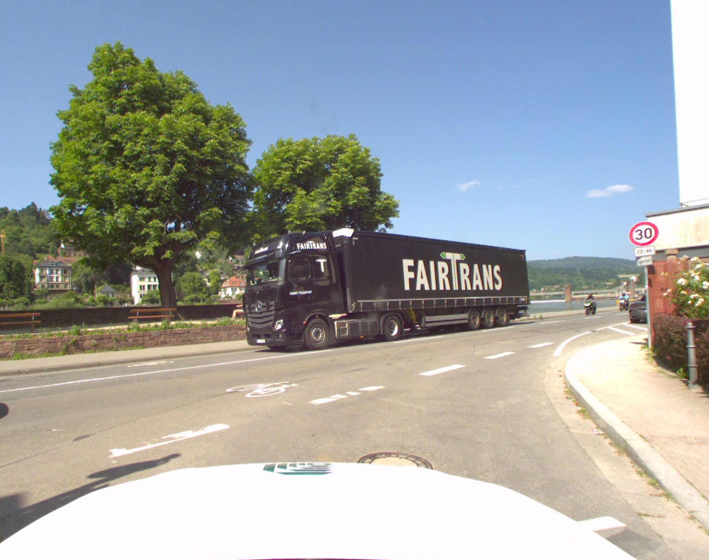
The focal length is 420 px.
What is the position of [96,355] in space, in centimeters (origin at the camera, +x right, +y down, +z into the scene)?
(-876, 251, 1297)

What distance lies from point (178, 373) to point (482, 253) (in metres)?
16.3

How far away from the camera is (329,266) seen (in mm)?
14169

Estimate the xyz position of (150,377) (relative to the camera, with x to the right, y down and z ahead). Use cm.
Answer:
(-439, 206, 834)

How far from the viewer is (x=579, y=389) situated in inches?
258

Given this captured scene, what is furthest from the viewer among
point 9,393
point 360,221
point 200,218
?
point 360,221

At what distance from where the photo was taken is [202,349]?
14.3 m

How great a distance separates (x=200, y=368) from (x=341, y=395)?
4.43 meters

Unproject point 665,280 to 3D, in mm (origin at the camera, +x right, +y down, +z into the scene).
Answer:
(7319, 55, 11356)

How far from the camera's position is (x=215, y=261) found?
21.1 metres

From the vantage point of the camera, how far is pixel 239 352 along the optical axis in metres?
13.6

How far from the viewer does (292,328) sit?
1275 cm

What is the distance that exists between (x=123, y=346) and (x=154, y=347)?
3.77 ft

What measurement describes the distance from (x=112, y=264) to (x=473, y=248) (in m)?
20.6

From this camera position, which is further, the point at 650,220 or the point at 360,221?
the point at 360,221

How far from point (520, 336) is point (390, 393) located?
10505 millimetres

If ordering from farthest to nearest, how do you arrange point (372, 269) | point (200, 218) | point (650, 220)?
1. point (200, 218)
2. point (372, 269)
3. point (650, 220)

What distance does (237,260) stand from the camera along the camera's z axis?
23499mm

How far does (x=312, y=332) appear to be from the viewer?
13314 millimetres

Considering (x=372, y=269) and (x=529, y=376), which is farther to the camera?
(x=372, y=269)

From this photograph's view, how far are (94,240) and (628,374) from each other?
845 inches

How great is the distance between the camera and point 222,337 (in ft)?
57.0
